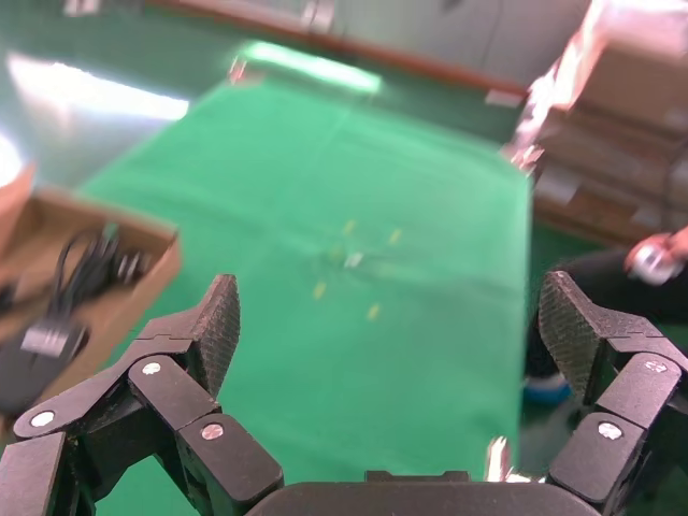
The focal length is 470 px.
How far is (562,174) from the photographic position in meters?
1.867

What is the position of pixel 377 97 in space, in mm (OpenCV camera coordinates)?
(195, -915, 2666)

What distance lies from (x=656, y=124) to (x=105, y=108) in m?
2.329

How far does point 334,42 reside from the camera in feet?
10.214

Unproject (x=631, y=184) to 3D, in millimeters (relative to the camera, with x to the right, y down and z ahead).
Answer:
(1124, -288, 1780)

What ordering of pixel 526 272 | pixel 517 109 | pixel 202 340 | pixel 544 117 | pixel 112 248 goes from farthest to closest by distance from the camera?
pixel 517 109 > pixel 544 117 > pixel 526 272 > pixel 112 248 > pixel 202 340

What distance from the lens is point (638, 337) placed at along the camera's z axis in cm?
11.4

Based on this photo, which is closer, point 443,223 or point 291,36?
point 443,223

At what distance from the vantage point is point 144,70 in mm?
2566

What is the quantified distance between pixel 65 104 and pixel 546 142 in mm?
2153

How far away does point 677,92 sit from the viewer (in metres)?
1.535

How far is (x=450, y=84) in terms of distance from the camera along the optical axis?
2.921m

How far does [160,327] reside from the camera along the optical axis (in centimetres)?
12.4

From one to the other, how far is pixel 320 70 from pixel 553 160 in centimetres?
157.6

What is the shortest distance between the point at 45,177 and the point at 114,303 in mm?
1646

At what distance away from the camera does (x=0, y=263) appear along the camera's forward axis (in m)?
0.510

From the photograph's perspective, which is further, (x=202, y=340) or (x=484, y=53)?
(x=484, y=53)
